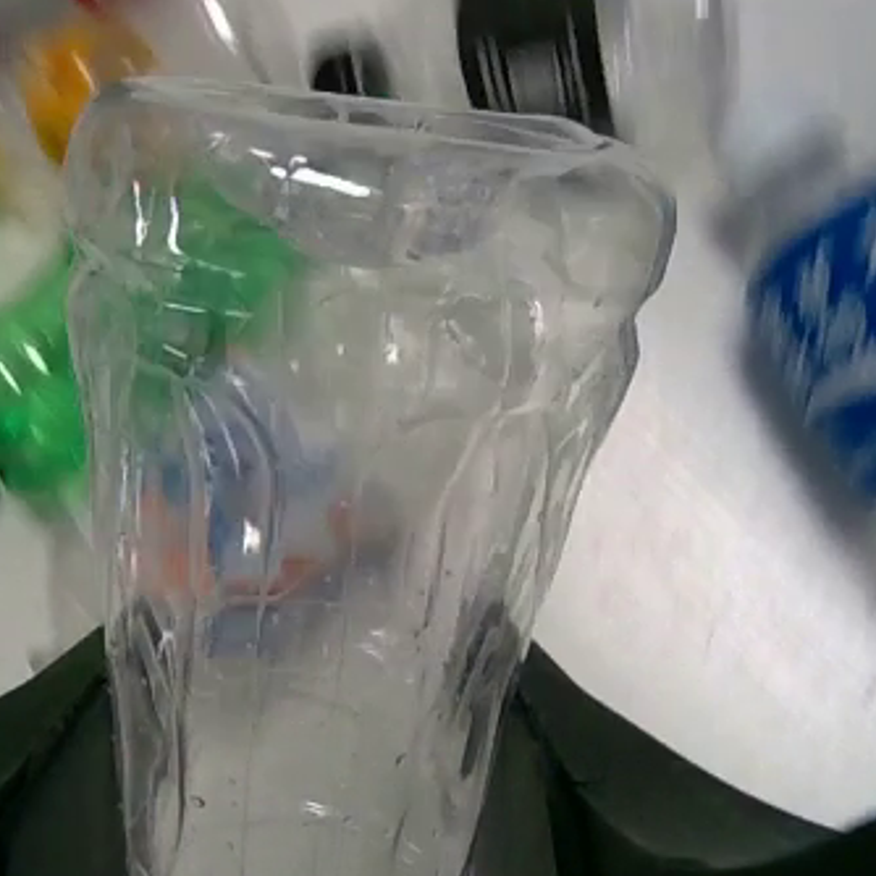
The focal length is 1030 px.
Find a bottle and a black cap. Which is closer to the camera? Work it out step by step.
Bottle: at (591, 19), depth: about 29.4 cm
Black cap: at (347, 64), depth: about 34.4 cm
Depths: 29.4 < 34.4
Closer: bottle
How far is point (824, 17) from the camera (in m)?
0.333
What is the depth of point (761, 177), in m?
0.327
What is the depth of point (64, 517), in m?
0.366
